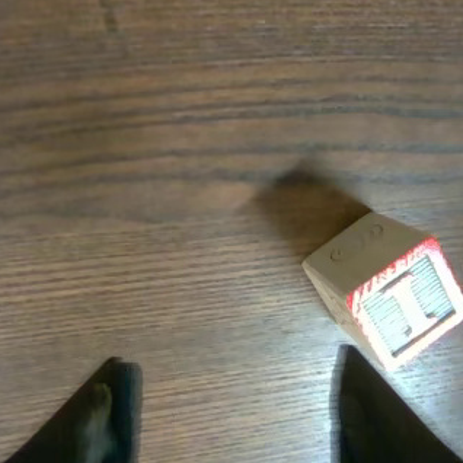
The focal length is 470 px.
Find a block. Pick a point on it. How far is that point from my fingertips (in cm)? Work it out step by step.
Where the fingertips would meet: at (214, 382), depth ≈ 9.5 cm
Block: at (379, 271), depth ≈ 12.7 cm
Ahead = object depth − fingertip depth = 12.7 − 9.5 = 3.2 cm
Right of the fingertips ≈ 4.4 cm
Down from the fingertips ≈ -1.8 cm
Distance = √(ahead² + right² + down²) = √(3.2² + 4.4² + (-1.8)²) = 5.7 cm
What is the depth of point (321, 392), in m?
0.17
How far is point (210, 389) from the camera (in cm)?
15.7
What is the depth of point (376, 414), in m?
0.07
